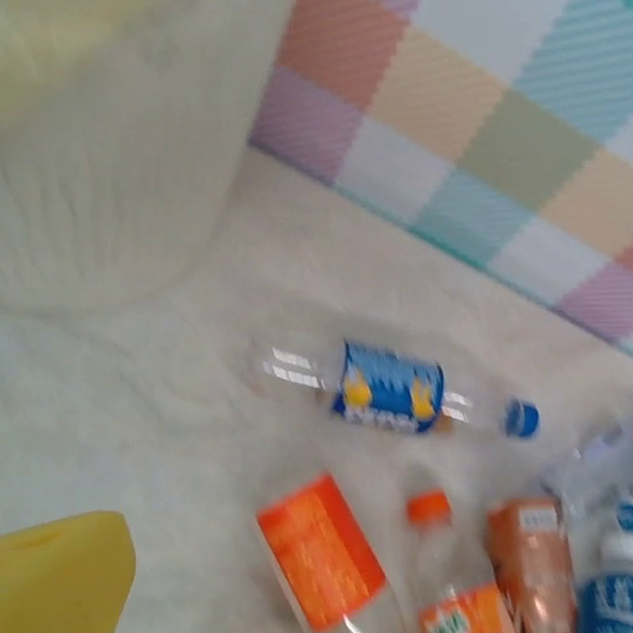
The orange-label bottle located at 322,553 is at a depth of 31 centimeters.
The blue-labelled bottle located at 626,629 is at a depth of 37 centimeters.
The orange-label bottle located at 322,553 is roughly 5 centimeters across.
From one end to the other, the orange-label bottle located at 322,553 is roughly 7 centimeters.
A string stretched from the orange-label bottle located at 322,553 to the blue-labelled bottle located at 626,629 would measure 23 centimeters.
